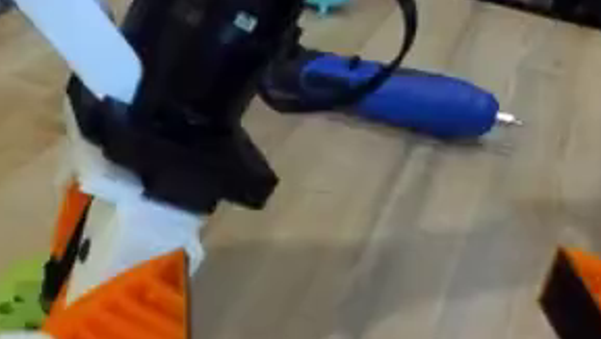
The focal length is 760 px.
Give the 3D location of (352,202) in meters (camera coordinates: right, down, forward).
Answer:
(0.034, 0.023, 0.527)

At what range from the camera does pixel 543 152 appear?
64.3 cm

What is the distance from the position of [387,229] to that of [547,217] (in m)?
0.125

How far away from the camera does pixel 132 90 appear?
0.256 meters

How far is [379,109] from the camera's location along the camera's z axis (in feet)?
2.023

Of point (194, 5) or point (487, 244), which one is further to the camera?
point (487, 244)

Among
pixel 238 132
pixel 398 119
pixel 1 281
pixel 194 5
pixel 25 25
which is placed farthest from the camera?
pixel 25 25

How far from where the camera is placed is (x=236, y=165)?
25.8 centimetres

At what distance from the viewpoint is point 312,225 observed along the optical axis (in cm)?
49.6

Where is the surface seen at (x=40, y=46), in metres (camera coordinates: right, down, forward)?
(-0.225, -0.107, 0.645)

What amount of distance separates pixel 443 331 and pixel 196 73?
240 millimetres

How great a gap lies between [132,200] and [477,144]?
1.390 ft

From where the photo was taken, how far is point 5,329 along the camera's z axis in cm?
33.9

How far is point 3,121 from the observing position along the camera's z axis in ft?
1.745

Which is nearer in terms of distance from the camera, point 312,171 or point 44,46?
point 312,171

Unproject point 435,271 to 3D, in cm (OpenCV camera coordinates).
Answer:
(8.2, 6.3, 47.9)

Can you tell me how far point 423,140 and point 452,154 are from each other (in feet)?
0.086

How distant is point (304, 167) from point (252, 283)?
0.467 ft

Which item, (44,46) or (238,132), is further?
(44,46)

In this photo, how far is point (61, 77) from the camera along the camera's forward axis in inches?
23.75

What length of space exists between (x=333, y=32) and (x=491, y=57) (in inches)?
6.25

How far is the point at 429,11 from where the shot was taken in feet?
2.914

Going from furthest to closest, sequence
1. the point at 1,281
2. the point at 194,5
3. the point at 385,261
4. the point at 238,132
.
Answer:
the point at 385,261
the point at 1,281
the point at 238,132
the point at 194,5
